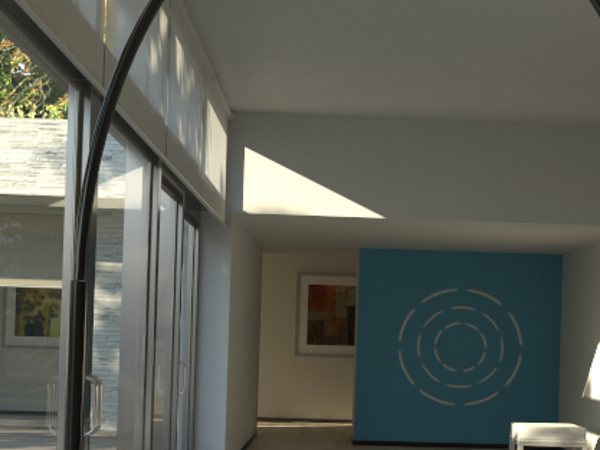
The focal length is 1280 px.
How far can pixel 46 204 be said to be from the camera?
446cm

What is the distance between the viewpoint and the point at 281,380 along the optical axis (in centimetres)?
1793

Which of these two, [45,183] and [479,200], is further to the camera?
[479,200]

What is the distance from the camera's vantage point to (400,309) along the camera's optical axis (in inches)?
557

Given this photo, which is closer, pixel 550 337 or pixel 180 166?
pixel 180 166

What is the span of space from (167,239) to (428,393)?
6.38m

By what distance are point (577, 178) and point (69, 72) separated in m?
6.81

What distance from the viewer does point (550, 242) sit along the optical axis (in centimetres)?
1259

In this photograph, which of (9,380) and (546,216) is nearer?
(9,380)

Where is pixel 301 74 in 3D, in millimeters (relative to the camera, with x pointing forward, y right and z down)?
(9282, 17, -1076)

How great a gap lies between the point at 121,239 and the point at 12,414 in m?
2.06

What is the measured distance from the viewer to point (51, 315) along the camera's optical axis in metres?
4.55

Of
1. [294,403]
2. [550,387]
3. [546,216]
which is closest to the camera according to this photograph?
[546,216]

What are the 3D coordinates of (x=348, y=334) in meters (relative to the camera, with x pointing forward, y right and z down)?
(17.95, 0.69, 1.54)

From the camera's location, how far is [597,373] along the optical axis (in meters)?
12.0

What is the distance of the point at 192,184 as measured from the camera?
27.2 feet

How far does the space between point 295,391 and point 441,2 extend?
37.2 ft

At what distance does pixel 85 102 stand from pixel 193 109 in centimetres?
328

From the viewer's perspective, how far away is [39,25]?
4020mm

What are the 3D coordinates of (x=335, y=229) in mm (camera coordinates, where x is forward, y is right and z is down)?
(12034, 341, 43)

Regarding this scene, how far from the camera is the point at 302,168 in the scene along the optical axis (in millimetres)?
10849

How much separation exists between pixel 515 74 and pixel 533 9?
1714 millimetres

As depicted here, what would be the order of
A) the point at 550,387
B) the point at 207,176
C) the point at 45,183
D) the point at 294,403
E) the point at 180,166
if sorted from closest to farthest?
the point at 45,183 → the point at 180,166 → the point at 207,176 → the point at 550,387 → the point at 294,403
